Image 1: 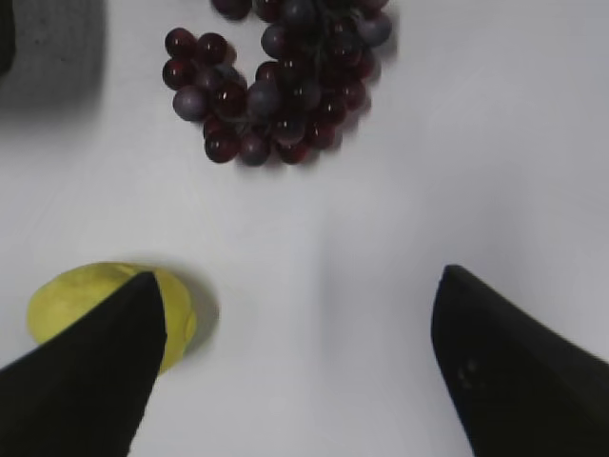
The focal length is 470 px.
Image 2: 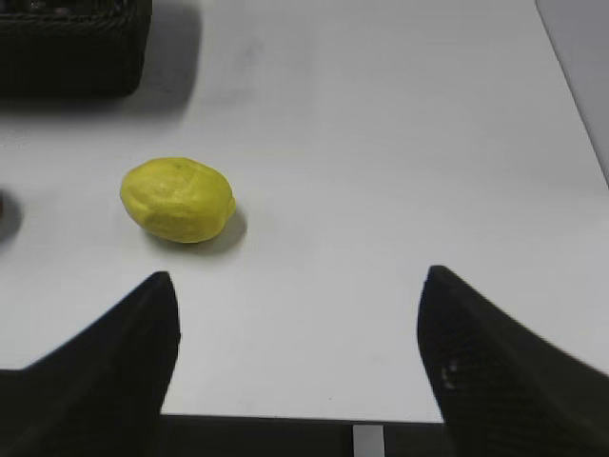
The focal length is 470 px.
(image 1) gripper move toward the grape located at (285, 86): 0.005 metres left / 0.031 metres up / 0.153 metres forward
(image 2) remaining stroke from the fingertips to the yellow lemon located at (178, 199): 0.221 metres
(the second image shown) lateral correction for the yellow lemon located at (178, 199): left
